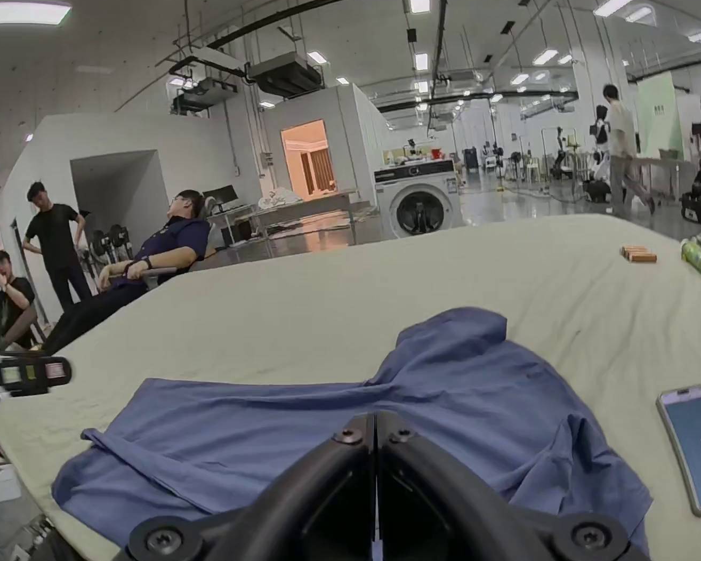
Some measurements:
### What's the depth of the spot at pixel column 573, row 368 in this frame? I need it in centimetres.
Approximately 29.6 centimetres.

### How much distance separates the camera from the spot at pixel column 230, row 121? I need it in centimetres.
I'd say 627.8 centimetres.

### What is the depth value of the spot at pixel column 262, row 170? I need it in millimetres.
I'd estimate 6779 millimetres.

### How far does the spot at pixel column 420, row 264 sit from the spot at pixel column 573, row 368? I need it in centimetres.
Estimated: 52.6 centimetres.

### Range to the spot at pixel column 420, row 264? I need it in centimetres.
That's 79.2 centimetres.

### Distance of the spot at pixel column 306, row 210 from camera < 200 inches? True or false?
True

